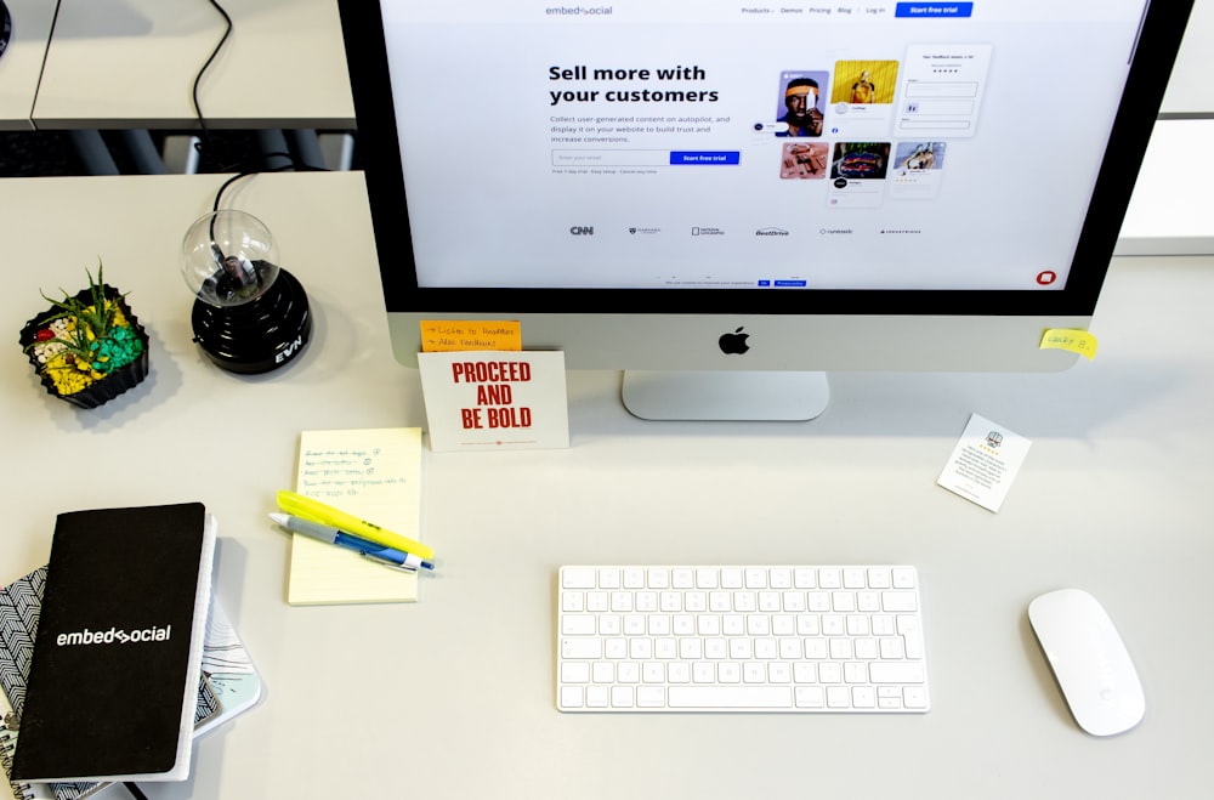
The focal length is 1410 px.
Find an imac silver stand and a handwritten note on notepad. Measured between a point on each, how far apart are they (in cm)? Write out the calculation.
Imac silver stand: pixel (725, 395), depth ≈ 122.4 cm
Handwritten note on notepad: pixel (364, 495), depth ≈ 116.4 cm
Offset in the image plane ≈ 31.4 cm
Depth offset = 122.4 − 116.4 = 6.0 cm
Distance = √(offset in the image plane² + depth offset²) = √(31.4² + 6.0²) = 32.0 cm
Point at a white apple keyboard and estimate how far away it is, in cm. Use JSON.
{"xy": [742, 639], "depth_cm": 108.5}
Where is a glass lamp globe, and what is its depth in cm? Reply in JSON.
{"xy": [243, 294], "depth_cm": 122.7}
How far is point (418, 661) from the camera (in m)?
1.087
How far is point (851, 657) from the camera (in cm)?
107.8
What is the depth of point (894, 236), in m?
1.052
